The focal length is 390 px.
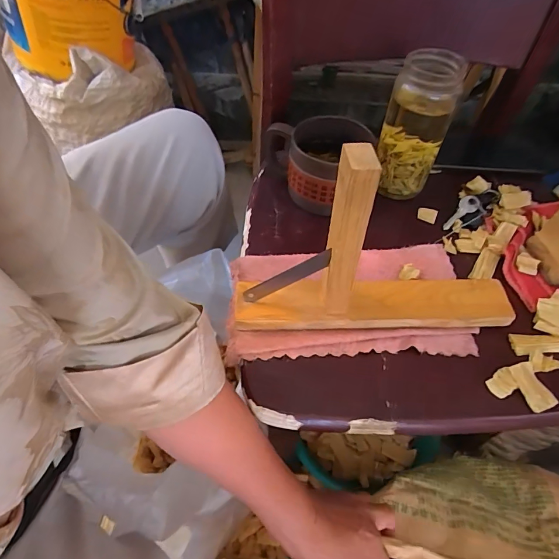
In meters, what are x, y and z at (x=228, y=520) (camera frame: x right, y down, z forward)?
(-0.079, 0.373, 0.598)

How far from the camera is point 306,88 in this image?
3.359ft

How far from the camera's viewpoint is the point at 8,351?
14.6 cm

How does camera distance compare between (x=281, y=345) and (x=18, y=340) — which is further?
(x=281, y=345)

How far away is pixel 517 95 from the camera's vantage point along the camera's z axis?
54.5cm

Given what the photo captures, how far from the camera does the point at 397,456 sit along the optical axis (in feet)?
2.158

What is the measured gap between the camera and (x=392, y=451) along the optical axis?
0.662 m

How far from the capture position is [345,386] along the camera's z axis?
0.341 meters

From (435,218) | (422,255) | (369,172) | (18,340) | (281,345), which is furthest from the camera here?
(435,218)

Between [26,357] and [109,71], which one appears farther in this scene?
[109,71]

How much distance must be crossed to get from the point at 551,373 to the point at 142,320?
1.165ft

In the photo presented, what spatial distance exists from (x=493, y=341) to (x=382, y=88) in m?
0.810

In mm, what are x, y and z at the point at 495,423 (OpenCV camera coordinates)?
(184, 122, 329)

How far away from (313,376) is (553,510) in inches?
16.09

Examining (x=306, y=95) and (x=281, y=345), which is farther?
(x=306, y=95)

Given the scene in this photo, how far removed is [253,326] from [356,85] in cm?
87.2

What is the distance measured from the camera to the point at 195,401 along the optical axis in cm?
28.5

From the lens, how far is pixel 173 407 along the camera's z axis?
27.6 centimetres

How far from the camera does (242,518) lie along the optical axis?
0.631 m

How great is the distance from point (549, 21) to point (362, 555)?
0.607 m

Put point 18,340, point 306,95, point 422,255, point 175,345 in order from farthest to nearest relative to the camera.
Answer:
point 306,95
point 422,255
point 175,345
point 18,340

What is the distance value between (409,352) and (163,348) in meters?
0.224

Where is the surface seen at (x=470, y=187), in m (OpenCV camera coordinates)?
(0.245, -0.117, 0.496)
